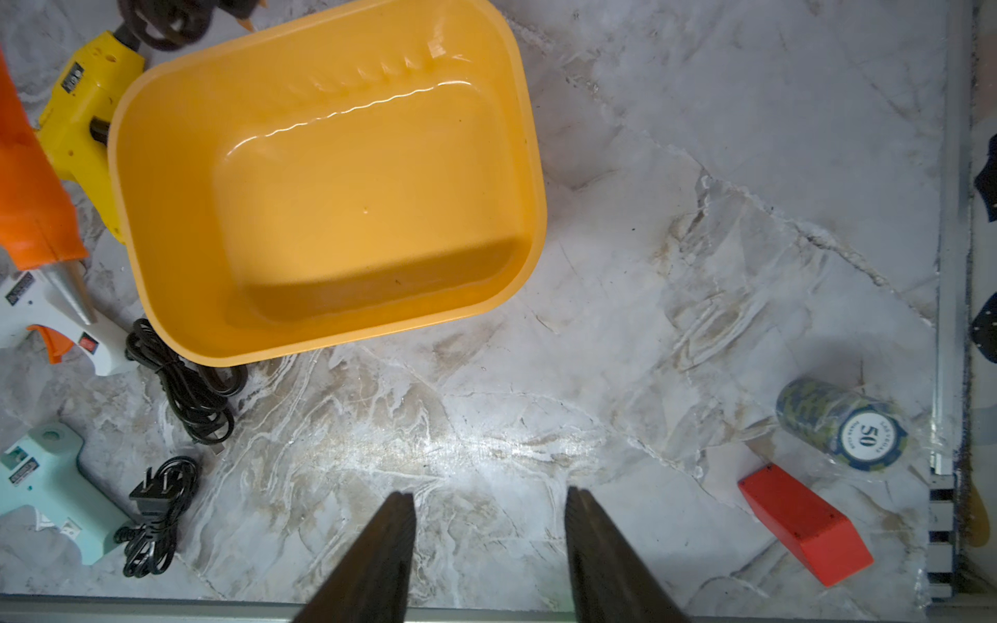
Project the fingertip-to-yellow glue gun near (105, 66) vector onto the approach axis: how long is it? Tell me briefly.

About 221 mm along the axis.

Is the yellow glue gun near (105, 66) left or right of the gripper, and by how much? Reply in plain English.

For the yellow glue gun near (105, 66): 269 mm to the left.

